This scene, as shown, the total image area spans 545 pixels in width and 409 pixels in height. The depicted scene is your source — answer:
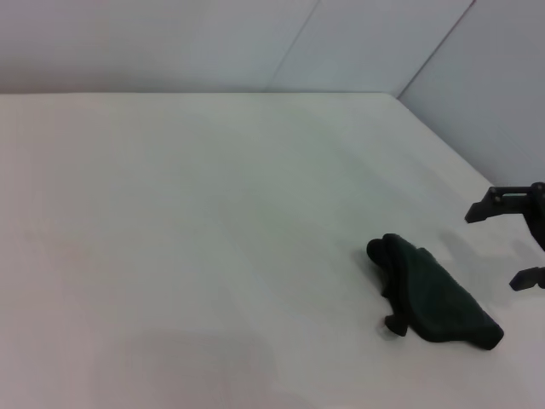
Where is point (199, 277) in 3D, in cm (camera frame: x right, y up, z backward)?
(-4.5, -4.8, -35.1)

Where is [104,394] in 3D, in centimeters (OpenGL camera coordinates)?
(-8.1, -9.3, -26.0)

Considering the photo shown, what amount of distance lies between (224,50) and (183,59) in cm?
4.9

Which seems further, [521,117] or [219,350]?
[521,117]

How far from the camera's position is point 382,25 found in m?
0.686

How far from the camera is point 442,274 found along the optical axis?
478 mm

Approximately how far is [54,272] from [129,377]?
0.074 m

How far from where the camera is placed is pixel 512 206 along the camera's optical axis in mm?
517

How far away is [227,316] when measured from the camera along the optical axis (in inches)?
13.35

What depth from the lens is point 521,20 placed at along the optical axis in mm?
775

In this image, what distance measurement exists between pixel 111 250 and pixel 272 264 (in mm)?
127

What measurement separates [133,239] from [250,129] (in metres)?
0.232

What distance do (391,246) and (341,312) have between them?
88 millimetres

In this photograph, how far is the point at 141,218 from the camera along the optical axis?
14.23 inches

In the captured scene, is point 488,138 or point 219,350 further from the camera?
point 488,138

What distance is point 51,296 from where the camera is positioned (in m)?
0.283

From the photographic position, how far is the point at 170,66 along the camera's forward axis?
0.488 m

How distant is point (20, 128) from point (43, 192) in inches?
2.43

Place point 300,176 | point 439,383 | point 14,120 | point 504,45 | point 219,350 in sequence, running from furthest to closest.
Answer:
point 504,45 → point 300,176 → point 439,383 → point 14,120 → point 219,350

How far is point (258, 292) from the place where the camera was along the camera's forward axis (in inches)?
14.57

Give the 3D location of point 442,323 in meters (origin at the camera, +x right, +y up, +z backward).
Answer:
(0.150, -0.100, -0.447)

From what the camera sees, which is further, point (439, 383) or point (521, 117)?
point (521, 117)

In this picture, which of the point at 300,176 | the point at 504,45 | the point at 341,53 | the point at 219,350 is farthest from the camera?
the point at 504,45
